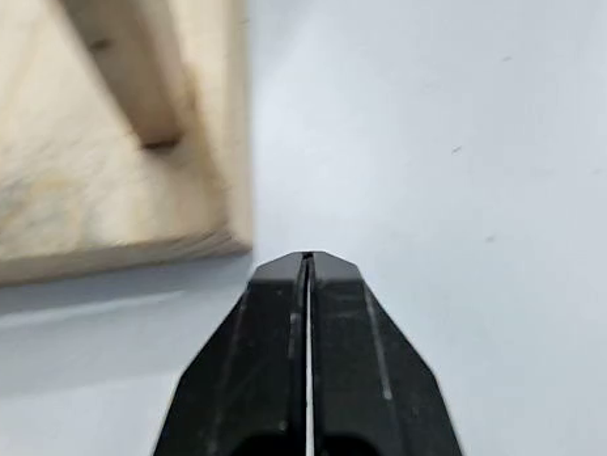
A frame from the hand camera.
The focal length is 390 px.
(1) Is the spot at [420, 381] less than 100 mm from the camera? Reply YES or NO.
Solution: YES
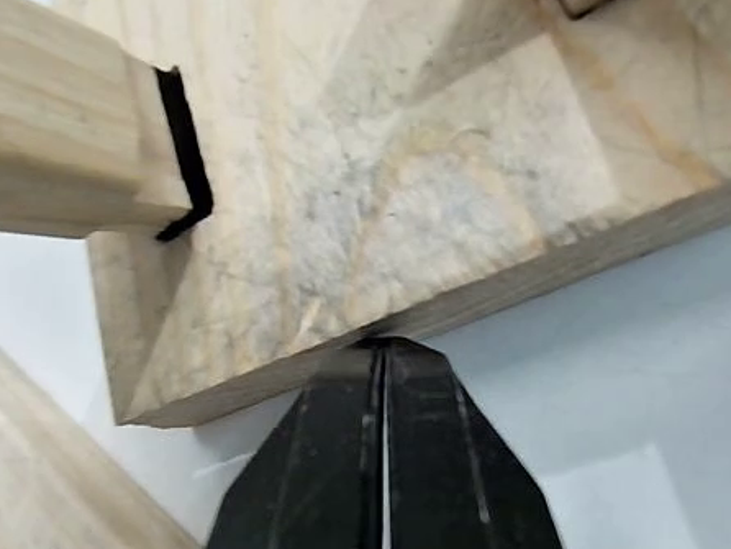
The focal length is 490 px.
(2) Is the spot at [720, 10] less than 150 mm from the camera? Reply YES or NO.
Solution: YES
